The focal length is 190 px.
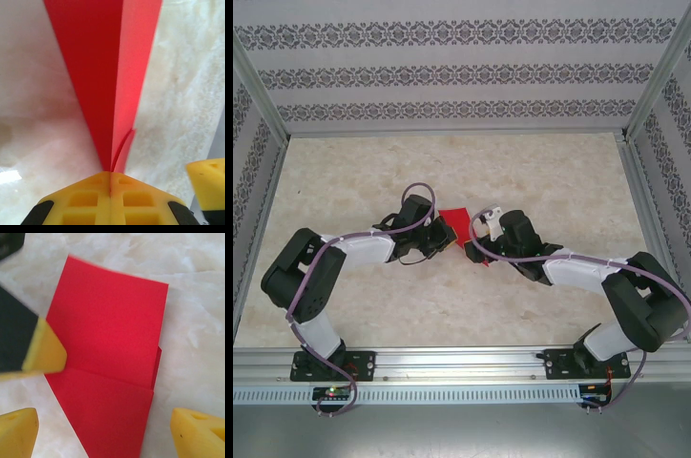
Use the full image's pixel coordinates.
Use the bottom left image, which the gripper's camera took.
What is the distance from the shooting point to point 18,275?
0.263 meters

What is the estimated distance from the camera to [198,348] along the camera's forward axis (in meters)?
0.171

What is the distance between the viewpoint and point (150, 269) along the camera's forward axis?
22.0 cm

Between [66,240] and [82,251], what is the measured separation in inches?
1.73

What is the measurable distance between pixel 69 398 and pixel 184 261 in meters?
0.195

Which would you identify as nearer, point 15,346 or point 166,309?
point 15,346

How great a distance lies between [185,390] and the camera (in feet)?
0.518

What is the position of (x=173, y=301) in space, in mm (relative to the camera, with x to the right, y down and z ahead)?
(64, -46, 197)

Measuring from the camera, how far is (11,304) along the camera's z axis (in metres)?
0.098

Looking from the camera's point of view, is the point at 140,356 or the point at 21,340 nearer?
the point at 21,340

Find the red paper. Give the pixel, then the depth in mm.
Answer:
(108, 341), 167 mm

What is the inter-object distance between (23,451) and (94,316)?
122 mm

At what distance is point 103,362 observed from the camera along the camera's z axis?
161 mm

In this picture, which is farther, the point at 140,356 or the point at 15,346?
the point at 140,356

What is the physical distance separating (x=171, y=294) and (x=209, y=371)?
0.089 meters

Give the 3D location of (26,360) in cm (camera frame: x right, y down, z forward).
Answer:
(-4.6, 0.8, 9.6)

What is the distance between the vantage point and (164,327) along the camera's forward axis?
0.186 m

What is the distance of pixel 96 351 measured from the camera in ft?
0.536
